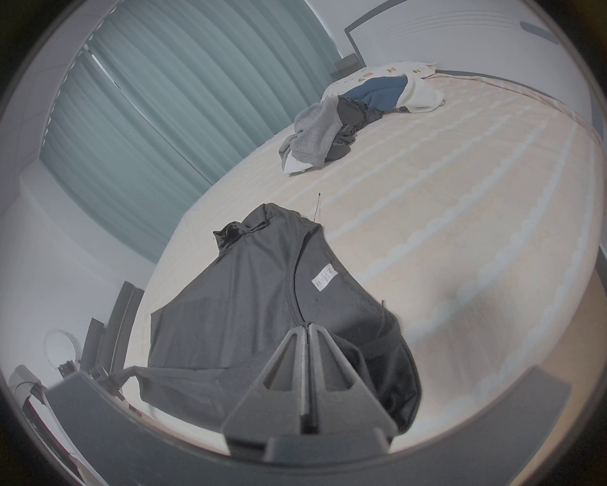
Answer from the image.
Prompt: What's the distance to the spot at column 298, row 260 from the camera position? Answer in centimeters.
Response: 23.6 centimeters

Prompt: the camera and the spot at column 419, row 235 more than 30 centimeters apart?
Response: No

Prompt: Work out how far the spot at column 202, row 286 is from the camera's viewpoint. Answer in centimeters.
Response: 34.0 centimeters

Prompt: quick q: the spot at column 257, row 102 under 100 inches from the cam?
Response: Yes

